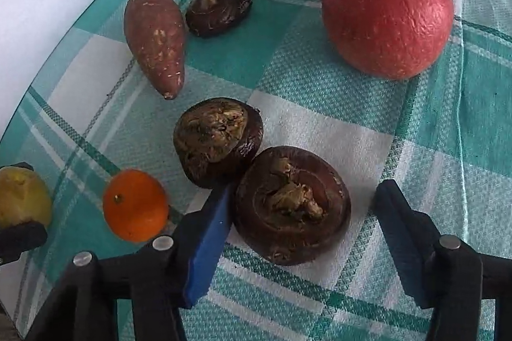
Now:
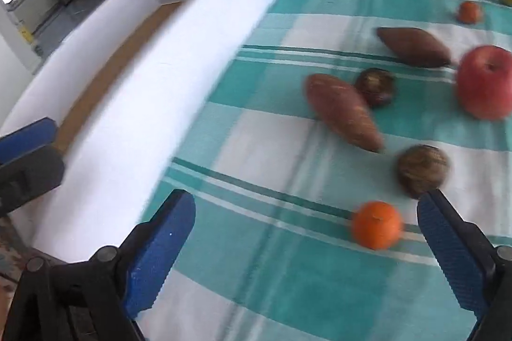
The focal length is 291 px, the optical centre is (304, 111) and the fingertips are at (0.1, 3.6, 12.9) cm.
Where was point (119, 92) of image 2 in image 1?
out of view
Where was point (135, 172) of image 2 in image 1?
out of view
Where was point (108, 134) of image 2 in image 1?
out of view
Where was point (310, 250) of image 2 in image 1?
[82, 212]
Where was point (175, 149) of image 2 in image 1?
[33, 76]
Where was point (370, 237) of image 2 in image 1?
[111, 218]
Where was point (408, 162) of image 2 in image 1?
[185, 120]
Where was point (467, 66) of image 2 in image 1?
out of view
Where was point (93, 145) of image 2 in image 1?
out of view
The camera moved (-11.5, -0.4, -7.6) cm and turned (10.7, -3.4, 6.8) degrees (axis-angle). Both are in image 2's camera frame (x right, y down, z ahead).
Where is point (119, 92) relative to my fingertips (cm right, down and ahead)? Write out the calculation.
Match in image 1: out of view, so can't triangulate
Depth ≈ 20.8 cm
Right of the camera ≈ -15.5 cm
Down from the camera ≈ -1.6 cm
Offset = (right, down, depth) - fingertips = (-15.5, -1.6, 20.8) - (0.1, 3.6, 12.9) = (-15.6, -5.2, 7.9) cm
Between the fingers? no
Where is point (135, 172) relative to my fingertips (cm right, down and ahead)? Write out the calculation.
Match in image 1: out of view, so can't triangulate
Depth ≈ 23.3 cm
Right of the camera ≈ -15.7 cm
Down from the camera ≈ 5.6 cm
Offset = (right, down, depth) - fingertips = (-15.7, 5.6, 23.3) - (0.1, 3.6, 12.9) = (-15.8, 2.0, 10.4) cm
Between the fingers? no
